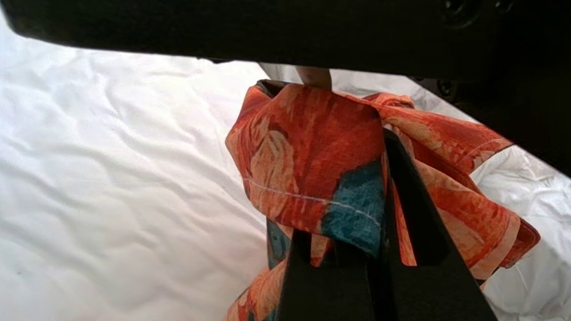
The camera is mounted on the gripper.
Is point (111, 204) more remote from the camera than point (163, 101)? Yes or no?
Answer:
No
What depth does the camera see point (20, 312) at?
Answer:
14.4 inches
i need the depth for point (189, 186)
Answer:
20.7 inches
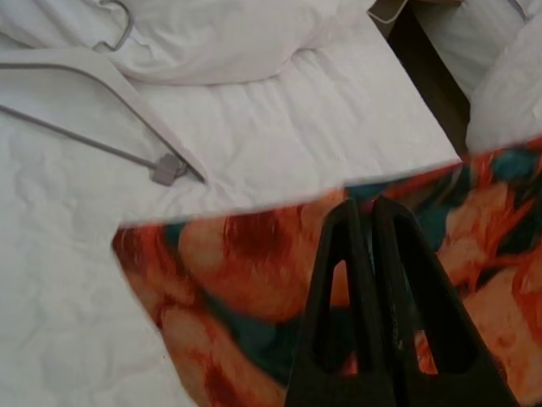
Is the grey bar at (53, 127) more remote from the camera than point (507, 92)? Yes or no?
Answer:
No
What depth does the camera see point (494, 47) at?
Answer:
59.7 inches
i need the depth for point (94, 239)
Answer:
27.4 inches
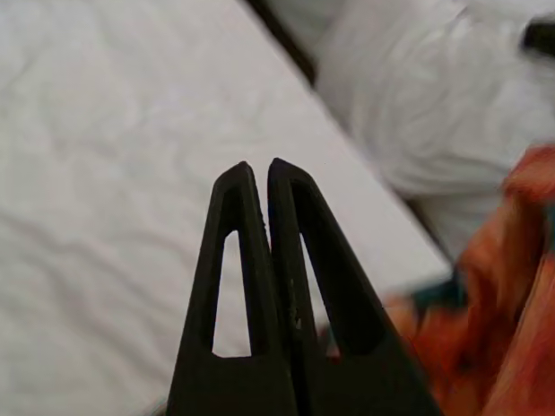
Is point (478, 82) more remote from the camera than point (51, 109)? Yes or no?
Answer:
Yes
What depth does the camera see point (3, 64) at?
Answer:
25.4 inches
i need the depth for point (523, 107)
Answer:
46.5 inches
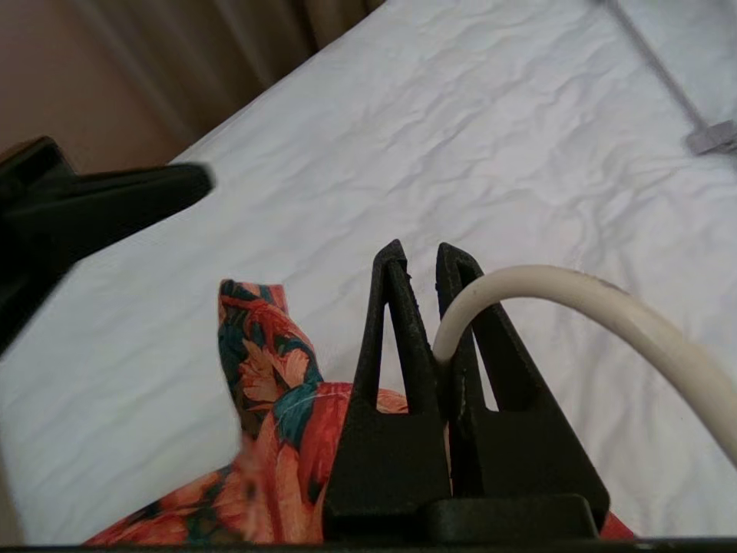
Is the curtain at (219, 53) more remote from the camera than point (587, 342)? Yes or no?
Answer:
Yes
What depth does the camera see point (28, 226) at?
Answer:
7.6 inches
i need the depth for point (708, 213)
Answer:
19.7 inches
